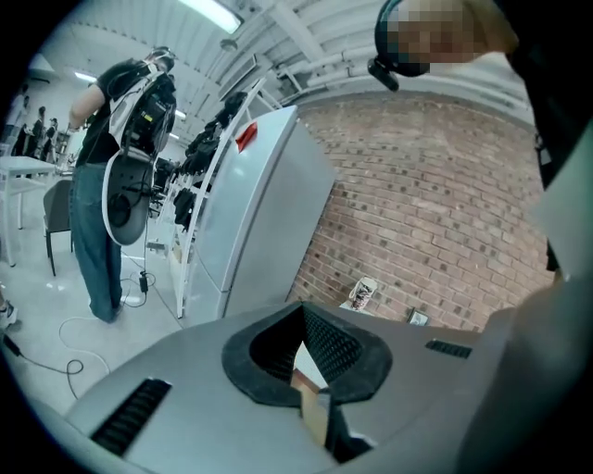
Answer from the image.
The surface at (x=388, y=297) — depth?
The surface at (x=388, y=297) sits about 656 millimeters away.
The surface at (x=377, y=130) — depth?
The surface at (x=377, y=130) sits about 816 millimeters away.
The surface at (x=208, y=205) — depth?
The surface at (x=208, y=205) sits about 737 millimeters away.
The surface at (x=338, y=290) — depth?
The surface at (x=338, y=290) sits about 828 millimeters away.
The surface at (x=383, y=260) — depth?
The surface at (x=383, y=260) sits about 713 millimeters away.
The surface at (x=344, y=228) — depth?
The surface at (x=344, y=228) sits about 877 millimeters away.
